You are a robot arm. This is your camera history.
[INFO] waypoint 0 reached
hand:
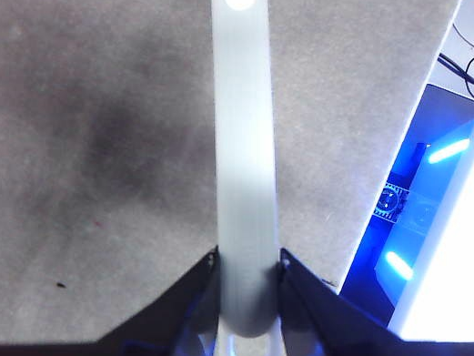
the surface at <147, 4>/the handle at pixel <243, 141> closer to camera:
handle at pixel <243, 141>
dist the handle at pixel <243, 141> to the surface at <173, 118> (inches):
5.5
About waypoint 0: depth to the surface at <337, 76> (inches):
9.5
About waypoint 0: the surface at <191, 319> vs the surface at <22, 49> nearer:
surface at <191, 319>
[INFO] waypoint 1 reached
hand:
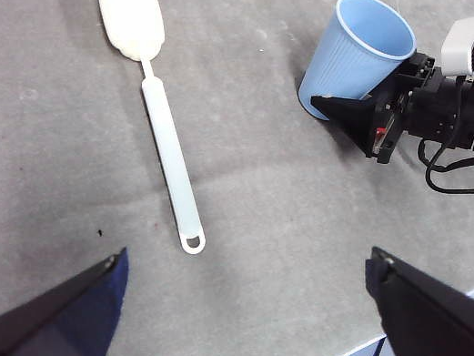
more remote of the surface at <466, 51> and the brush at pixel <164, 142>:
brush at pixel <164, 142>
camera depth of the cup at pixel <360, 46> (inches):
13.5
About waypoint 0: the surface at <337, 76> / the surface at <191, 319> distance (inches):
7.4
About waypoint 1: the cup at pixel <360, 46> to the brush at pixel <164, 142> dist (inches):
7.3
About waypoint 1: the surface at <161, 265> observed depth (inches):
12.8
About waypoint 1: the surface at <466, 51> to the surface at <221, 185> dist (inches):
8.7
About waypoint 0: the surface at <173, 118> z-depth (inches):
9.8
